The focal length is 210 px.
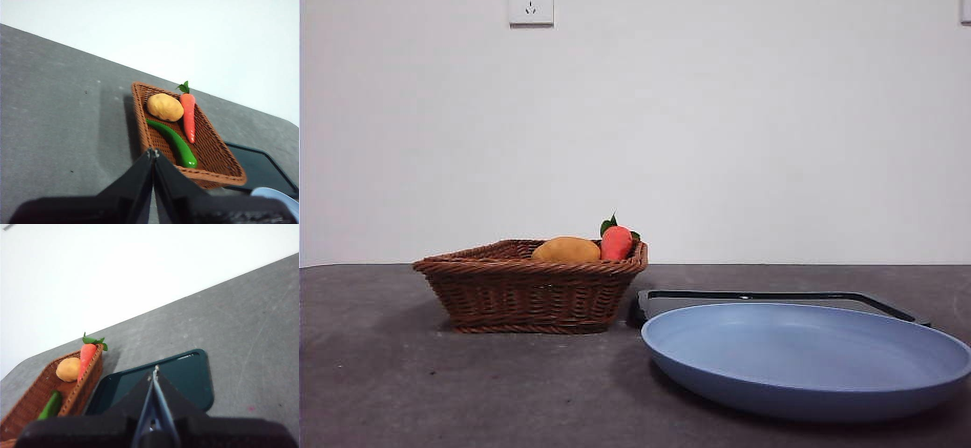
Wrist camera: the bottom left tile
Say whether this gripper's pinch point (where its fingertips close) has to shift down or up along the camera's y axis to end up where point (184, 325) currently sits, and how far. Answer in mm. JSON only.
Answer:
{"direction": "up", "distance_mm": 57}

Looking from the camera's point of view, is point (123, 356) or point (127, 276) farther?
point (127, 276)

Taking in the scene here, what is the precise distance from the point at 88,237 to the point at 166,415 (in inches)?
29.50

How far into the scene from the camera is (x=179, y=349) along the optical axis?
0.504 metres

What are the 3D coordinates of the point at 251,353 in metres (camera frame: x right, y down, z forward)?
(0.181, 0.033, 0.389)

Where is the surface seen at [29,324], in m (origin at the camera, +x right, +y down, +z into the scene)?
(-0.523, -0.046, 0.897)

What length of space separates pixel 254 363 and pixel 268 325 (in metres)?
0.115

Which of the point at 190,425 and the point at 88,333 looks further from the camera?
the point at 88,333

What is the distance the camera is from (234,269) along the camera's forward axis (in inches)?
27.78

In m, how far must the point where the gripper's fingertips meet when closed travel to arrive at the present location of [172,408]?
0.039

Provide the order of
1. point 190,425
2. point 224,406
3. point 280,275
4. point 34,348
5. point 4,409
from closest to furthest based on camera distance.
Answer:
point 190,425
point 224,406
point 280,275
point 4,409
point 34,348

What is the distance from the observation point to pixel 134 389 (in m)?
0.101

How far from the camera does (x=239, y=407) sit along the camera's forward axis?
12.17 inches

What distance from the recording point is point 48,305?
848 mm

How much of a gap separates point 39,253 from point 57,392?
0.519 m

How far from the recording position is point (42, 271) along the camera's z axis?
77.9 cm

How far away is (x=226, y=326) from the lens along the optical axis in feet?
1.620

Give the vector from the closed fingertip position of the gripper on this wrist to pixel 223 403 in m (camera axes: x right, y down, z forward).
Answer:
(0.108, 0.076, 0.203)

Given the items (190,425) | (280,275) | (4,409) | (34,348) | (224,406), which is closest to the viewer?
(190,425)

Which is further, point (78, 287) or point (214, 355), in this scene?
point (78, 287)

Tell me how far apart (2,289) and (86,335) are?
361 mm

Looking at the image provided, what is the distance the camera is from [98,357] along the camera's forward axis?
52.7 centimetres

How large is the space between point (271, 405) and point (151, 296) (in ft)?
1.889

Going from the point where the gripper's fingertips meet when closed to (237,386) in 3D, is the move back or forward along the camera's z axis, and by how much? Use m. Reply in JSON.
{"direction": "forward", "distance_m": 0.219}

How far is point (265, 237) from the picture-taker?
0.650 meters

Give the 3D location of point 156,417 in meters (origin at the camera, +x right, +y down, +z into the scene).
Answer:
(0.002, 0.044, 0.112)

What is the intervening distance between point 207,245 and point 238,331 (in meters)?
0.356
